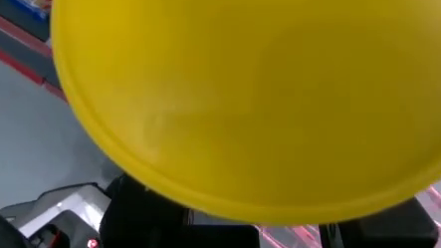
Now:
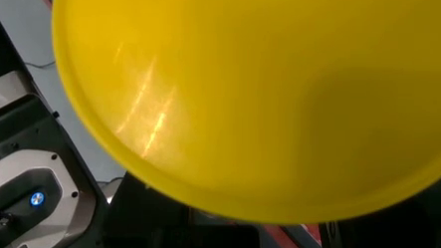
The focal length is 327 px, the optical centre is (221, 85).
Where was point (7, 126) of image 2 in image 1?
out of view
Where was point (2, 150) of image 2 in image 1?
out of view
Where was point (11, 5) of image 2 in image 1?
out of view
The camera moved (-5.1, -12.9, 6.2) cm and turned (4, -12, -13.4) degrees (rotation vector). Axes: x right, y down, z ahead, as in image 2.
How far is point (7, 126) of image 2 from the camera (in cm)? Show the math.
Same point in image 1: out of view, so can't triangulate
Depth by eye ~ 45.2 cm
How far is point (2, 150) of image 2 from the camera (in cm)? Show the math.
Same point in image 1: out of view, so can't triangulate
Depth by eye ~ 44.0 cm
